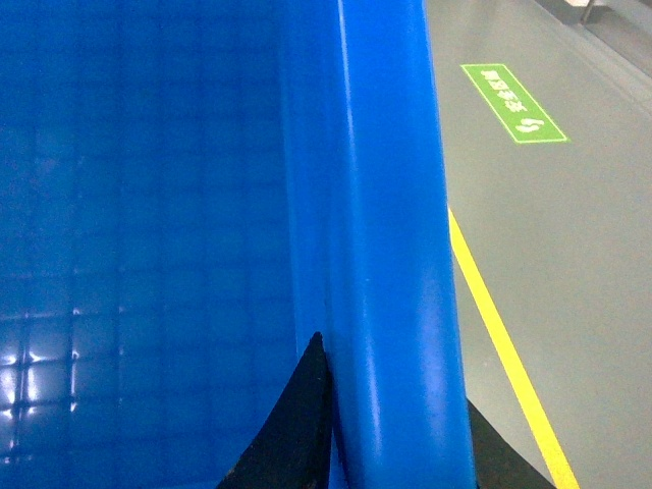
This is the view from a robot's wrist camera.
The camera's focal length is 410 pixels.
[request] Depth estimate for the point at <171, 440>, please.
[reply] 197 mm.
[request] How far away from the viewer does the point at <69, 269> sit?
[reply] 210 mm.
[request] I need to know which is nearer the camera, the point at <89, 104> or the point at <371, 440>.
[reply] The point at <371, 440>.
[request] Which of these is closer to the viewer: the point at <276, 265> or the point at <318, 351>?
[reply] The point at <318, 351>.
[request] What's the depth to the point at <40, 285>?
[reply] 207 mm.
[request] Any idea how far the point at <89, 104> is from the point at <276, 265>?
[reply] 139 mm.
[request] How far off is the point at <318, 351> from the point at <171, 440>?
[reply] 152 mm.
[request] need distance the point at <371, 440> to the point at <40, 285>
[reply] 213 mm.
